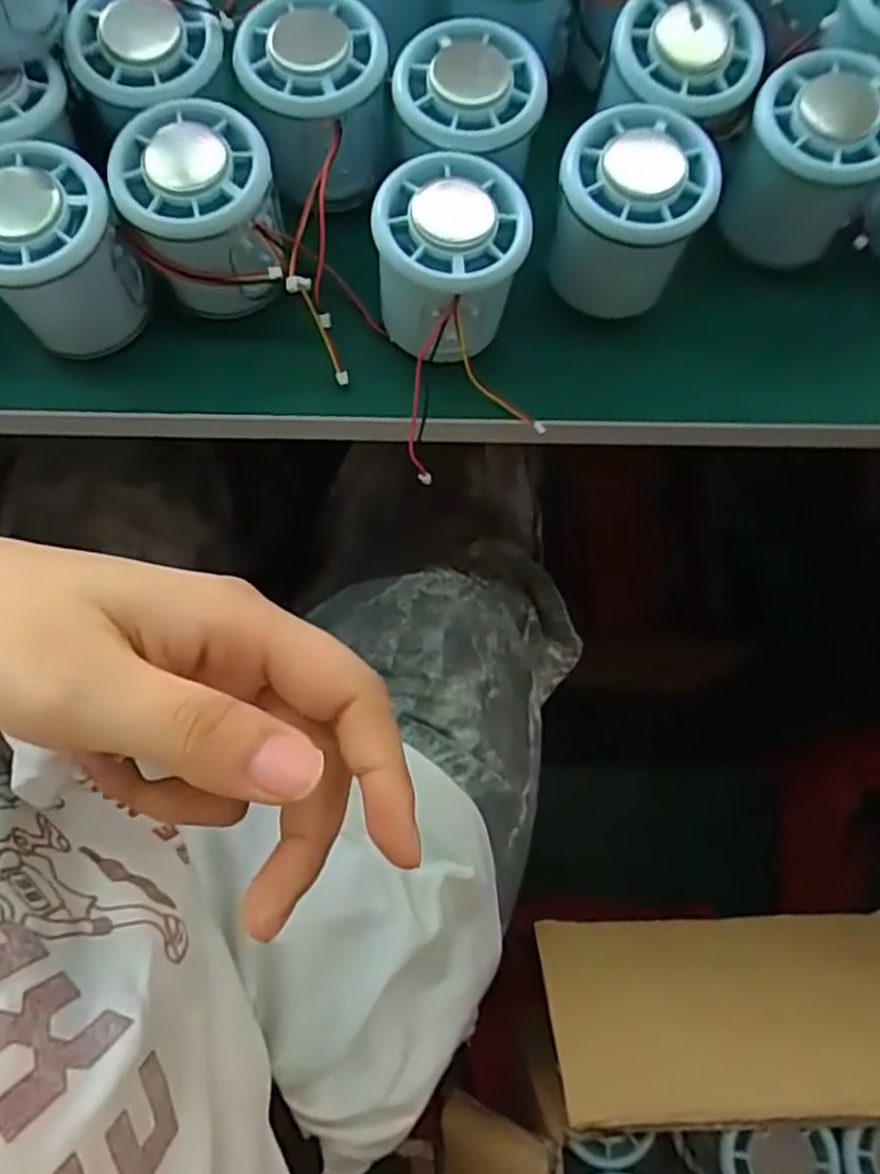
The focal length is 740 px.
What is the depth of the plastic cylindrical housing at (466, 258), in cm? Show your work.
Opposite edges: (471, 154), (471, 357)
Real size ≈ 7.7 cm
Apparent size = 357 - 154 = 203 px
Distance = focal length * real size / apparent size = 740 * 7.7 / 203 = 28.1 cm
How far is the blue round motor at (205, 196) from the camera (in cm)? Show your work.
Opposite edges: (205, 99), (205, 318)
Real size ≈ 8.4 cm
Apparent size = 318 - 99 = 219 px
Distance = focal length * real size / apparent size = 740 * 8.4 / 219 = 28.4 cm
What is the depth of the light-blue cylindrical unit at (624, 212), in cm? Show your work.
Opposite edges: (635, 104), (635, 316)
Real size ≈ 8.3 cm
Apparent size = 316 - 104 = 212 px
Distance = focal length * real size / apparent size = 740 * 8.3 / 212 = 29.0 cm
